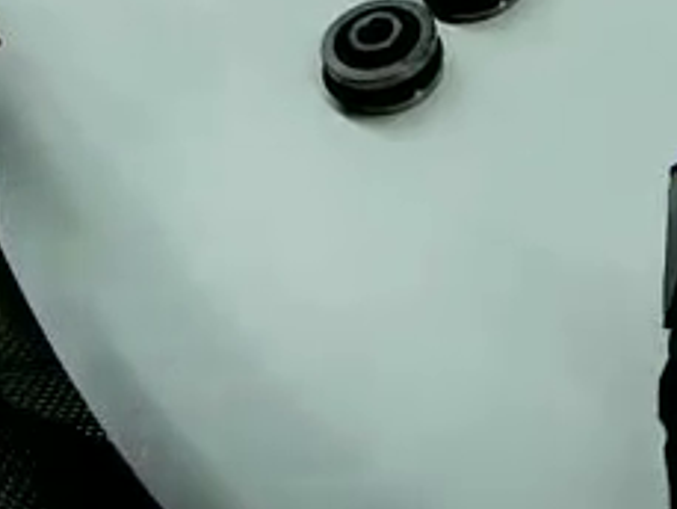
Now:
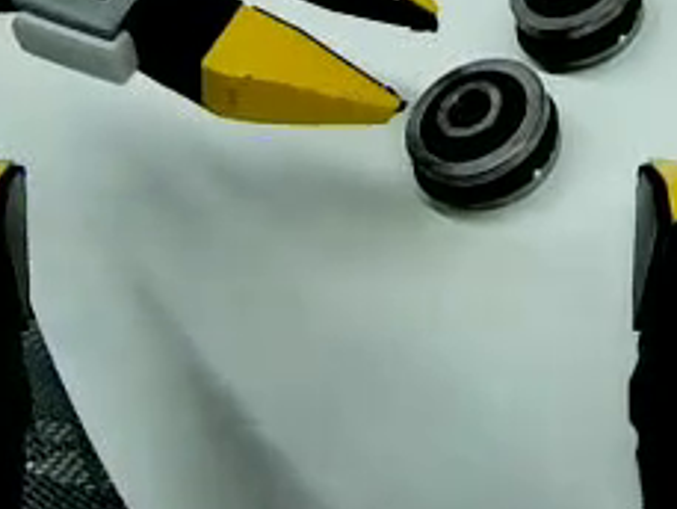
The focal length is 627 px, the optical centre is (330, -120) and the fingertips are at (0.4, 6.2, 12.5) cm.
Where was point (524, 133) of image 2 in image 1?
[414, 56]
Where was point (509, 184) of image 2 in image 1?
[397, 95]
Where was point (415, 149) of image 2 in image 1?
[326, 54]
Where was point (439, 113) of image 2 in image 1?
[350, 31]
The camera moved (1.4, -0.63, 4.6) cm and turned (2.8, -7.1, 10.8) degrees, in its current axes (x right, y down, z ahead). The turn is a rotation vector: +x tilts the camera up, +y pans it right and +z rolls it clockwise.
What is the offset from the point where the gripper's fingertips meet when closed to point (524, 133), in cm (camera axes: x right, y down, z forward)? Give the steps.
In image 1: (414, 56)
Lens distortion: too large to triangulate
Depth: about 14.7 cm
Right of the camera: about 5.0 cm
Down from the camera: about 6.5 cm
From the fingertips = (right, down, depth) - fingertips = (5.0, 6.5, 14.7) - (0.4, 6.2, 12.5) = (4.6, 0.3, 2.2) cm
Between the fingers? no
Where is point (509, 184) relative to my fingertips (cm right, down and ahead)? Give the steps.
In image 1: (397, 95)
Lens distortion: too large to triangulate
Depth: about 14.6 cm
Right of the camera: about 4.7 cm
Down from the camera: about 8.0 cm
From the fingertips = (right, down, depth) - fingertips = (4.7, 8.0, 14.6) - (0.4, 6.2, 12.5) = (4.3, 1.8, 2.1) cm
Between the fingers? no
